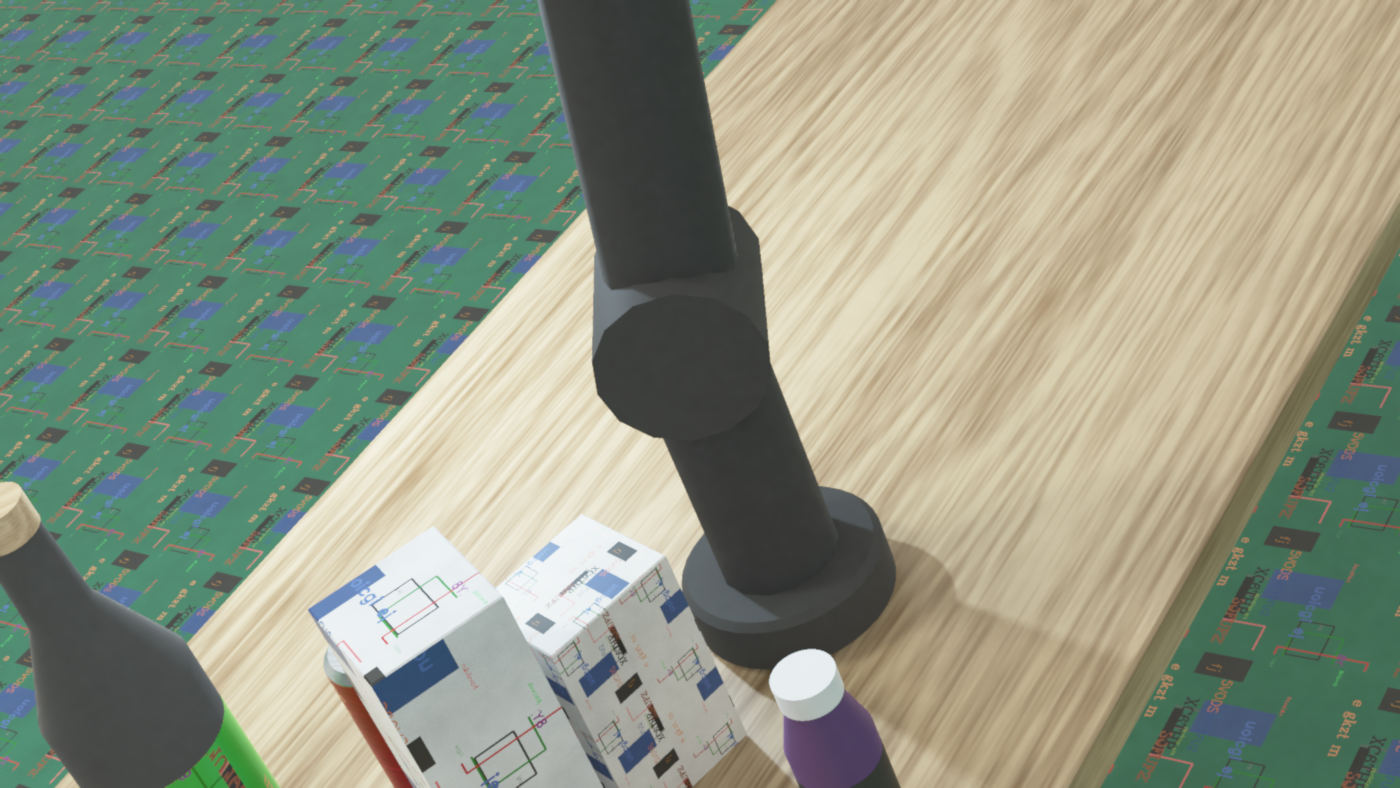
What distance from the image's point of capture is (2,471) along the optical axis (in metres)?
2.84

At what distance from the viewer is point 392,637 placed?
3.145 feet

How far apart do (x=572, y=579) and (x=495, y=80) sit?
7.468ft

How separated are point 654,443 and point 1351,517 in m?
0.89

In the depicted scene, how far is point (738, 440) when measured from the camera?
1.09 metres

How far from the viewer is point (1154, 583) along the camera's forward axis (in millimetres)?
1119

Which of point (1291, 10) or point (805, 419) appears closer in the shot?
point (805, 419)

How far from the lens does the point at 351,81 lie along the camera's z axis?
11.227 ft

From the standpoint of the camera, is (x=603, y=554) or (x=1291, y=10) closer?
(x=603, y=554)

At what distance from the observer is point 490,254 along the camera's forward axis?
2.87 metres

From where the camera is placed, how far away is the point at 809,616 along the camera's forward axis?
1135 mm

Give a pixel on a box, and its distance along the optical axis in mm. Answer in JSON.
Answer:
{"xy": [624, 658], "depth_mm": 1057}

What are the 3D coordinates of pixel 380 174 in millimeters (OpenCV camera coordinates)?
(-455, -313, 3145)

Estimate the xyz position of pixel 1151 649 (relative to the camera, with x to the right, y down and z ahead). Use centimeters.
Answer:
(22.4, 12.6, 109.3)

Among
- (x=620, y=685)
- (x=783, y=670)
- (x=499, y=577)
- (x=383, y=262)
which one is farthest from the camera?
(x=383, y=262)

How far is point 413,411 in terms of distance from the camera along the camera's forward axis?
1467 mm

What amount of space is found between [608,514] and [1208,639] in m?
0.81

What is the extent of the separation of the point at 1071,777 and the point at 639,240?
0.32 m
